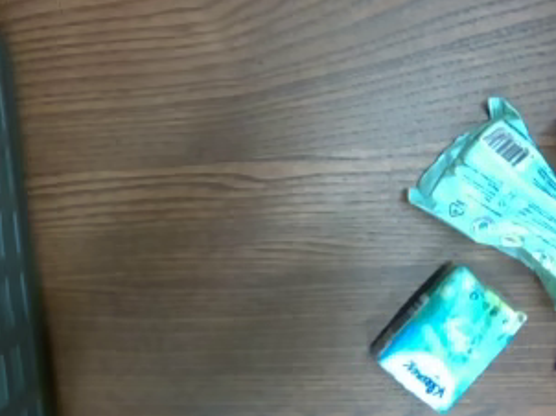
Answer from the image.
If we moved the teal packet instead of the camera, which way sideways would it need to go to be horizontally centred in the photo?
left

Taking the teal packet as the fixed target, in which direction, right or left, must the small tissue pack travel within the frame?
right

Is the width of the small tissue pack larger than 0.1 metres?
no

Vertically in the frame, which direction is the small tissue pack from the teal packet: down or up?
down

